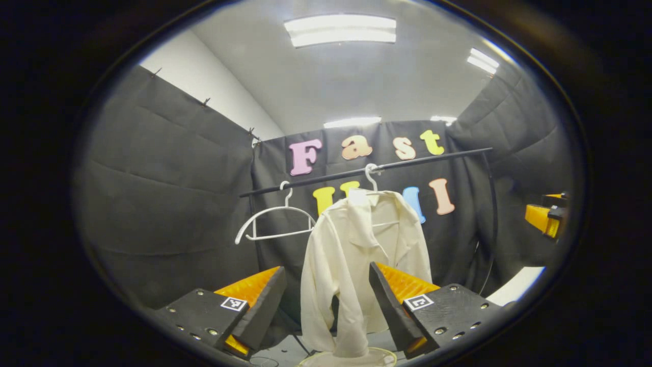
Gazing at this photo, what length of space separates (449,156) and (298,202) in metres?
0.982

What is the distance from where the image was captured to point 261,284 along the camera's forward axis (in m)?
0.108

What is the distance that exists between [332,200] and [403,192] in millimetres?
504

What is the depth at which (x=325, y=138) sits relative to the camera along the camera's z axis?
1371 mm

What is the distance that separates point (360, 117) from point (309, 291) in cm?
296.1

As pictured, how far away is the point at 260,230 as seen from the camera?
1.100 metres

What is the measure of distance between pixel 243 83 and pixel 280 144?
172.6 centimetres

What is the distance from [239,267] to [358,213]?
96.4 centimetres

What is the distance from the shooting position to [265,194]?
1172mm

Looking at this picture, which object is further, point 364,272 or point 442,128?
point 442,128

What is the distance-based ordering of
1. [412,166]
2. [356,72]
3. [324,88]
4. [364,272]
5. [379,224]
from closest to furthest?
[364,272] → [379,224] → [412,166] → [356,72] → [324,88]

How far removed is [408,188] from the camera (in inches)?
40.85

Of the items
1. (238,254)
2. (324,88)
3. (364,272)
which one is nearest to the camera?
(364,272)

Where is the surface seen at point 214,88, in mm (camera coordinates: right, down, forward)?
(-1319, -1285, 1249)

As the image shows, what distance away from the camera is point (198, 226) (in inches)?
26.43

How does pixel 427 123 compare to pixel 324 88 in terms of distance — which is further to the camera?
pixel 324 88

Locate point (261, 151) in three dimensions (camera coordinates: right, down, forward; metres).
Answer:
(-0.612, -0.356, 1.421)

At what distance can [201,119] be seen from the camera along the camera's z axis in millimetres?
843

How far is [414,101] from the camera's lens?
6.586 feet

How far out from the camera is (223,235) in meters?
0.833

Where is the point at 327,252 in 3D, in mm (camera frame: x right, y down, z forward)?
(3, 170, 337)

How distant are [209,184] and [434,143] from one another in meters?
1.732

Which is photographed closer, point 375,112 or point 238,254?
point 238,254
